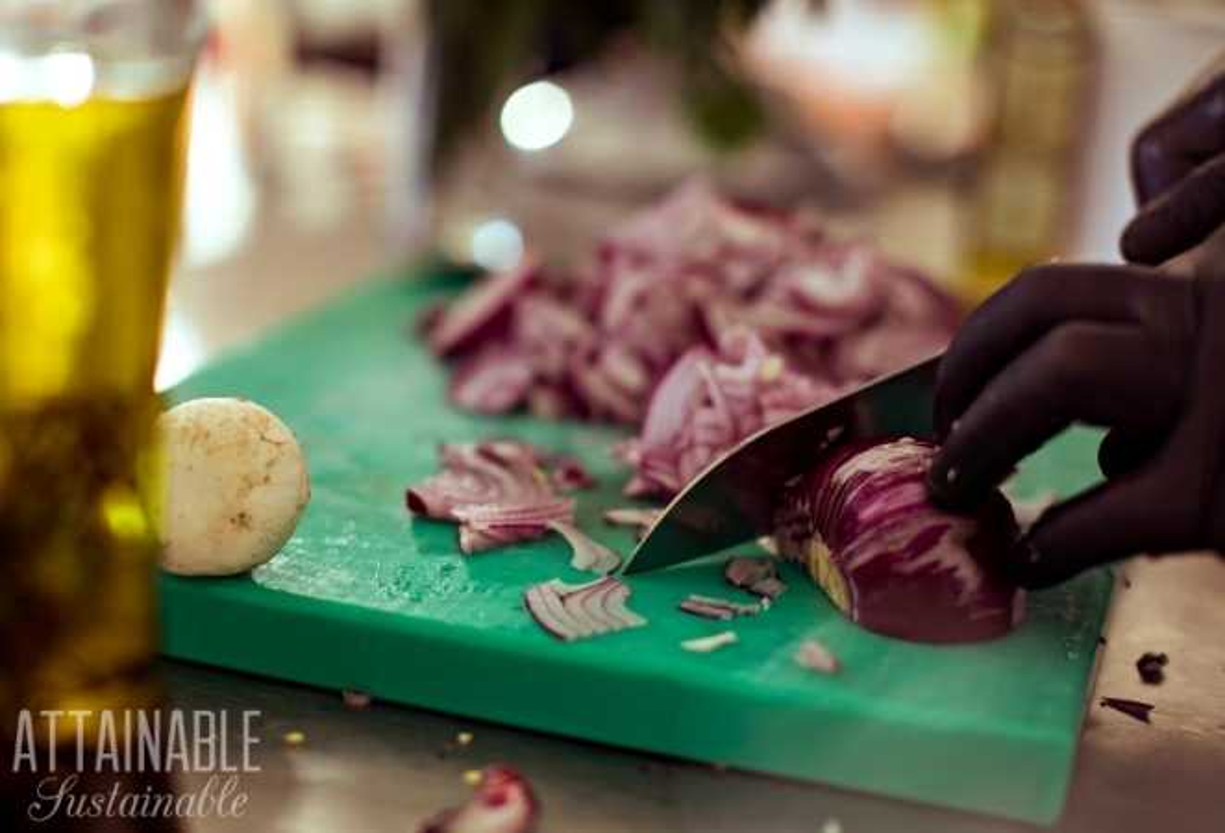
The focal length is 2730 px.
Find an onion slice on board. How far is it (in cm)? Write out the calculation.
Pixel: (491, 495)
Opposite edges: (411, 487), (572, 504)
Apparent size = √((572 - 411)² + (504 - 487)²) = 162 px
Real size ≈ 5.7 cm
Distance from the camera = focal length · real size / apparent size = 2730 · 5.7 / 162 = 96.1 cm
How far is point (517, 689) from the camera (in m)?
0.85
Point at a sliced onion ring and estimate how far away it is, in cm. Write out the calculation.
Pixel: (581, 608)
Opposite edges: (524, 604), (644, 619)
Apparent size = √((644 - 524)² + (619 - 604)²) = 121 px
Real size ≈ 3.9 cm
Distance from the camera = focal length · real size / apparent size = 2730 · 3.9 / 121 = 88.0 cm
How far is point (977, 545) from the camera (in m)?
0.86
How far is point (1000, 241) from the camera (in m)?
1.38
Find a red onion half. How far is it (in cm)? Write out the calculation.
Pixel: (900, 547)
Opposite edges: (796, 484), (1018, 621)
Apparent size = √((1018 - 796)² + (621 - 484)²) = 261 px
Real size ≈ 8.2 cm
Distance from the camera = focal length · real size / apparent size = 2730 · 8.2 / 261 = 85.8 cm
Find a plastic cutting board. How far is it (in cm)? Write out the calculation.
Pixel: (620, 682)
Opposite edges: (176, 393), (1072, 756)
Apparent size = √((1072 - 176)² + (756 - 393)²) = 967 px
Real size ≈ 30.6 cm
Distance from the camera = focal length · real size / apparent size = 2730 · 30.6 / 967 = 86.4 cm
